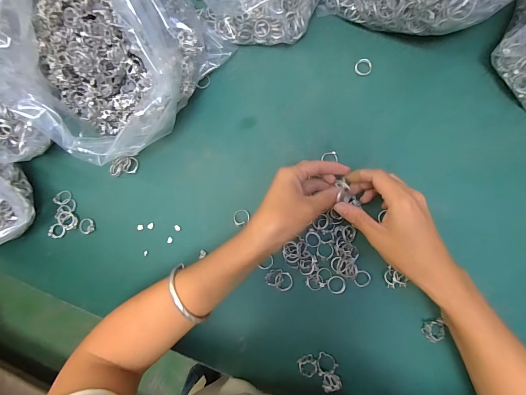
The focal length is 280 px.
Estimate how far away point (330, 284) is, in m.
0.34
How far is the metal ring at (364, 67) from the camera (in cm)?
37.8
